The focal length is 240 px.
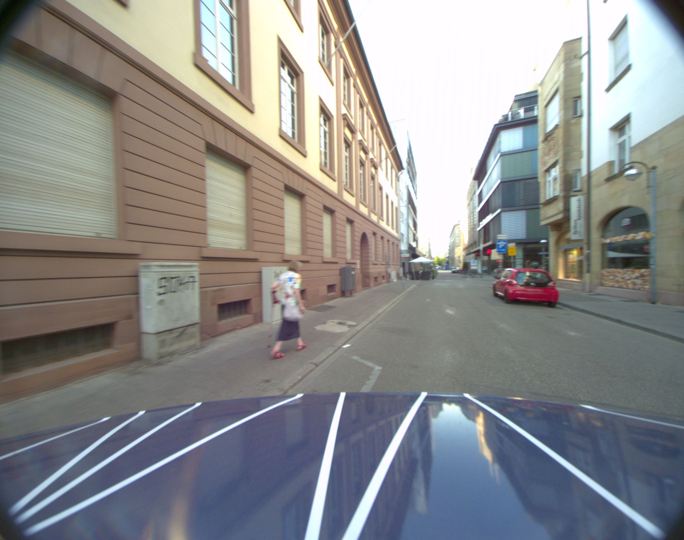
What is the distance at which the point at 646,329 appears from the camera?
5.95 m

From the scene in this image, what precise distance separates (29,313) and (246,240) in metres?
3.73

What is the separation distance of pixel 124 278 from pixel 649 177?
15110 mm

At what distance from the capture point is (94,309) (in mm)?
3252

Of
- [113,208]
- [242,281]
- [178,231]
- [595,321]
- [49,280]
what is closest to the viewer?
[49,280]

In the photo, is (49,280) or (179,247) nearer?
(49,280)

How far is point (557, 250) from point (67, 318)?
69.0 ft

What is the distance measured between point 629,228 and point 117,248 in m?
18.5

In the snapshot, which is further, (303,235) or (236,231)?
(303,235)

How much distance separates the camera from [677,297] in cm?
753

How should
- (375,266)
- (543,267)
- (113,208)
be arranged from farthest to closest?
(543,267) → (375,266) → (113,208)

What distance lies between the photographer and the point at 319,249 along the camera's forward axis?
370 inches

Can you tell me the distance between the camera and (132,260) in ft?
12.0

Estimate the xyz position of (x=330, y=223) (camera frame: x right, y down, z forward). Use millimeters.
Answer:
(-579, -2223, 10941)

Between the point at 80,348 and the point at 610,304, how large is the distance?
14.9 m

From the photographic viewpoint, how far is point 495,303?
10307 millimetres

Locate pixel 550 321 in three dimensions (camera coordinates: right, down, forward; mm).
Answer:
(6221, 1465, 7205)

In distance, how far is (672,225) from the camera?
765 centimetres

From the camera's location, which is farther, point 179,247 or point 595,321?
point 595,321

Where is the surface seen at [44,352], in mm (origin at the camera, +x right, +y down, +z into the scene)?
(-3664, 986, 2949)

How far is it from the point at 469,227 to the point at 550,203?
152 ft

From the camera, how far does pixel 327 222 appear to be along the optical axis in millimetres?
10736

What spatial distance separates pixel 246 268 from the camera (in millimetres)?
5889
